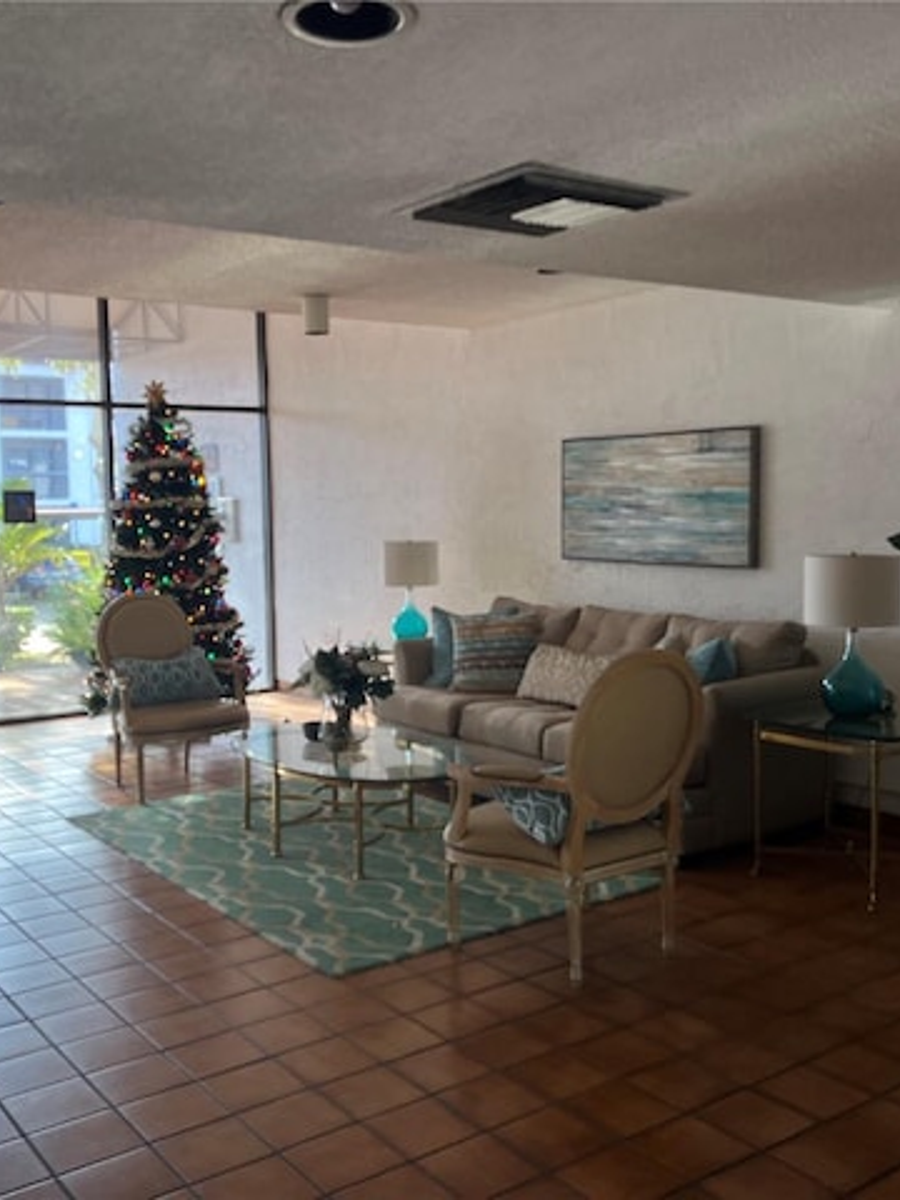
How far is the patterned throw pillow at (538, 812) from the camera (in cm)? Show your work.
Opposite edges: (498, 800), (570, 800)
Physical size: about 24.7 cm
Size in pixels = 570 - 498 = 72 px
Focal length: about 1180 px
Distance from the camera = focal length * physical size / size in pixels = 1180 * 24.7 / 72 = 404.8 cm
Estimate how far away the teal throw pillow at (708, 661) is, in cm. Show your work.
Opposite edges: (688, 662), (733, 644)
Physical size: about 22.0 cm
Size in pixels = sqrt((733 - 688)^2 + (662 - 644)^2) = 48 px
Distance from the camera = focal length * physical size / size in pixels = 1180 * 22.0 / 48 = 540.8 cm
